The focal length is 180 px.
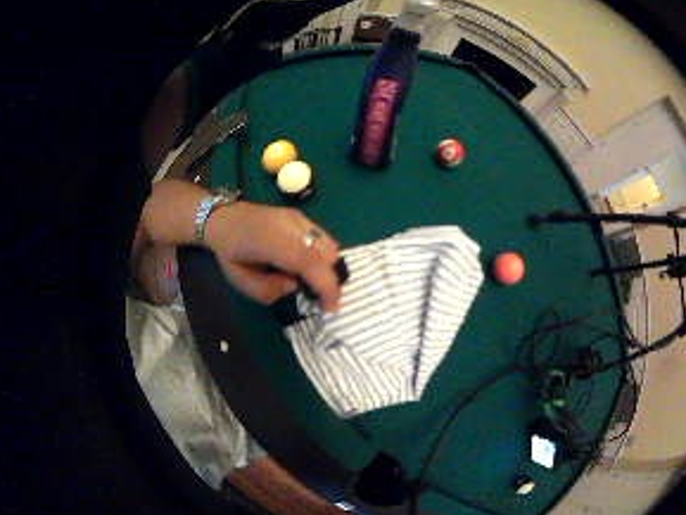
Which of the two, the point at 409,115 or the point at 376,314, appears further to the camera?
the point at 409,115

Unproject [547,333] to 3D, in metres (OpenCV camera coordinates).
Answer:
(0.421, 0.166, 0.196)

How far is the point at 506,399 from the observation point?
7.09 inches

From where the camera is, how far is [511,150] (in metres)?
0.326

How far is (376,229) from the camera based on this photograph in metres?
0.278

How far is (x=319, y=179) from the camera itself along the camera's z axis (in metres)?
0.305

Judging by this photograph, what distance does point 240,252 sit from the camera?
140 mm

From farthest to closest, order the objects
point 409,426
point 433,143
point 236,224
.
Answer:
point 433,143 → point 409,426 → point 236,224

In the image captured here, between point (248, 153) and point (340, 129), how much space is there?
19.9 cm

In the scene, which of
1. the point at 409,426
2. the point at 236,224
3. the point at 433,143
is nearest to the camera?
the point at 236,224

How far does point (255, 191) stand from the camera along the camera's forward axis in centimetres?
30.4

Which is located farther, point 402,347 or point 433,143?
point 433,143

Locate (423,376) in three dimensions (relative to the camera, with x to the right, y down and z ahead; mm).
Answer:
(97, 157, 189)

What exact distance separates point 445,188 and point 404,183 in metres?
0.083

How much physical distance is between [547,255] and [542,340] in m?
0.210

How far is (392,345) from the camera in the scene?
7.94 inches

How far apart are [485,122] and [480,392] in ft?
2.404

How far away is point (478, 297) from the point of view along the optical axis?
0.805 feet

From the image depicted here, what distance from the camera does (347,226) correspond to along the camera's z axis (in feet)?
0.922

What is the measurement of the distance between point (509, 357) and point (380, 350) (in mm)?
262

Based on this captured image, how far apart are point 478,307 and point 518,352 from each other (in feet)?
0.455

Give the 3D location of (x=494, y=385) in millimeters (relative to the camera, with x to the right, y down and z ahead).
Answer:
(258, 238, 196)

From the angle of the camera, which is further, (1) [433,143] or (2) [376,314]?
(1) [433,143]
